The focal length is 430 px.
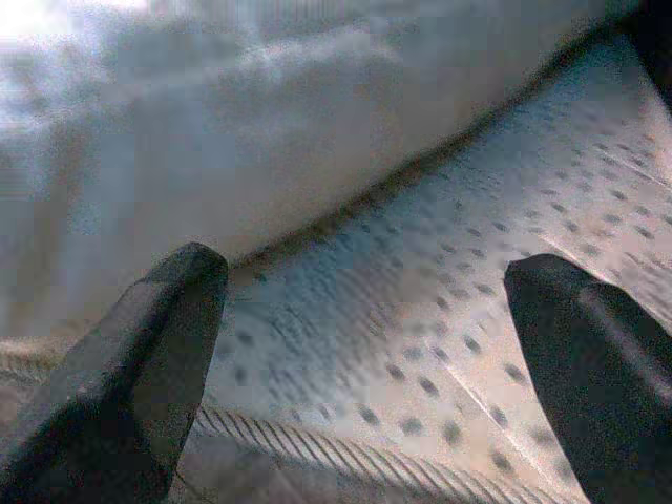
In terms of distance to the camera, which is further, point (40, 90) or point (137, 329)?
point (40, 90)

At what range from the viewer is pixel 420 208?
0.25 metres

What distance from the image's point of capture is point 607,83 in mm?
334

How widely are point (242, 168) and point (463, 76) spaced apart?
0.14 m

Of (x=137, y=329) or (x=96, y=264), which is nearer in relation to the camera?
(x=137, y=329)

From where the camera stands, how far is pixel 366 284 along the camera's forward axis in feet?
0.72

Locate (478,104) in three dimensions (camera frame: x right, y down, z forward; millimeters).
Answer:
(92, -91, 273)

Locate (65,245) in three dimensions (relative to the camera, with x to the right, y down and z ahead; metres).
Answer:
(-0.085, -0.001, 0.134)

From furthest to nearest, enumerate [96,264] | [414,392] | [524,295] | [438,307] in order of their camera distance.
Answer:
1. [438,307]
2. [414,392]
3. [96,264]
4. [524,295]

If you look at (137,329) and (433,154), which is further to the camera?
(433,154)

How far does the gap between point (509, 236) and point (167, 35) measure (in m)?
0.19

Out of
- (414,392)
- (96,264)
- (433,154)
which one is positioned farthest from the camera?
(433,154)

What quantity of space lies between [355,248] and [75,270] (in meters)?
0.14

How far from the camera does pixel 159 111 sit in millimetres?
139

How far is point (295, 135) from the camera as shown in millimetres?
175

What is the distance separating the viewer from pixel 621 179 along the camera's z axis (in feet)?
0.86

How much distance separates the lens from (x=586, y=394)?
71 millimetres

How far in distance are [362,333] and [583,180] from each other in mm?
174

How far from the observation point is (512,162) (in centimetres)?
27.9

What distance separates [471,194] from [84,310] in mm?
212

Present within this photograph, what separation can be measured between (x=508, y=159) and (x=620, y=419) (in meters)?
0.24

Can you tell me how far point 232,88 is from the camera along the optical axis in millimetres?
152

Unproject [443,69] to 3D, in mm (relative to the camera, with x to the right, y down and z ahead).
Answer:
(56, -92, 221)
